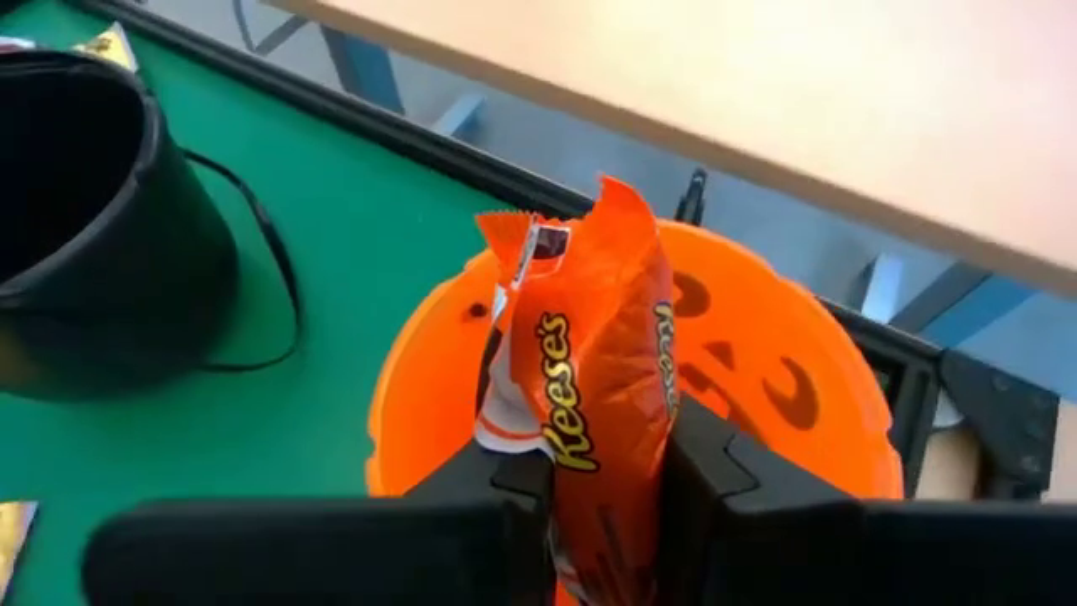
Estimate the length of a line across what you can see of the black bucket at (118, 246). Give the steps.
Actual size ~ 17.6 cm
Opposite edges: (118, 68), (118, 389)
Size in the image = 389 - 68 = 321 px
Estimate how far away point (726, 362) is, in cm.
26.8
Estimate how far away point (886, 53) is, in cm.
45.5
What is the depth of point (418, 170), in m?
0.42
